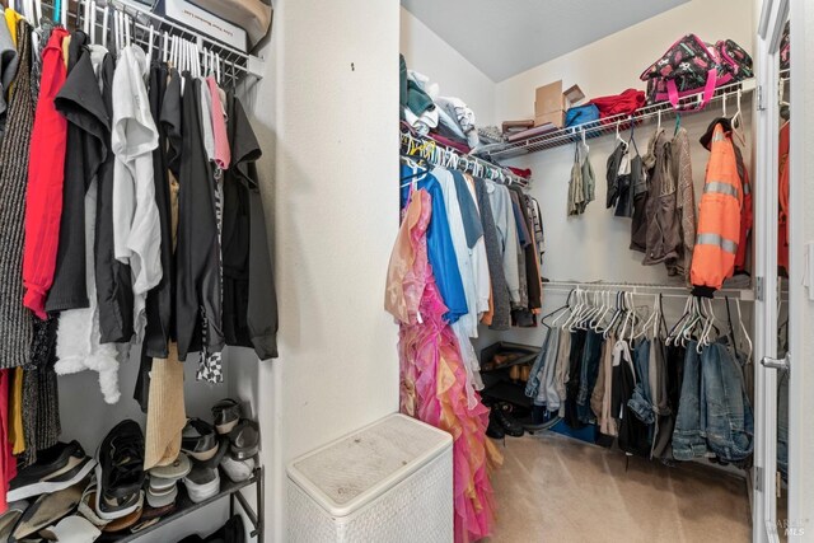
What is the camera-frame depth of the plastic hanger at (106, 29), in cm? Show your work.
Edges: (106, 4), (105, 47)
Physical span across the line of sight ≈ 10.8 cm
Span in pixels = √((106 - 105)² + (47 - 4)²) = 43 px
Focal length ≈ 320 px
Distance from the camera = focal length · physical span / span in pixels = 320 · 10.8 / 43 = 80.4 cm
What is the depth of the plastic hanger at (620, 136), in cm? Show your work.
Edges: (618, 123), (625, 148)
Physical span across the line of sight ≈ 17.1 cm
Span in pixels = √((625 - 618)² + (148 - 123)²) = 26 px
Distance from the camera = focal length · physical span / span in pixels = 320 · 17.1 / 26 = 210.5 cm
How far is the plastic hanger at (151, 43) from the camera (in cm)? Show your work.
Edges: (152, 25), (150, 62)
Physical span across the line of sight ≈ 10.0 cm
Span in pixels = √((152 - 150)² + (62 - 25)²) = 37 px
Distance from the camera = focal length · physical span / span in pixels = 320 · 10.0 / 37 = 86.5 cm
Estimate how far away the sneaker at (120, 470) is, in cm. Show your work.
Edges: (120, 422), (120, 518)
Physical span across the line of sight ≈ 26.2 cm
Span in pixels = 518 - 422 = 96 px
Distance from the camera = focal length · physical span / span in pixels = 320 · 26.2 / 96 = 87.3 cm
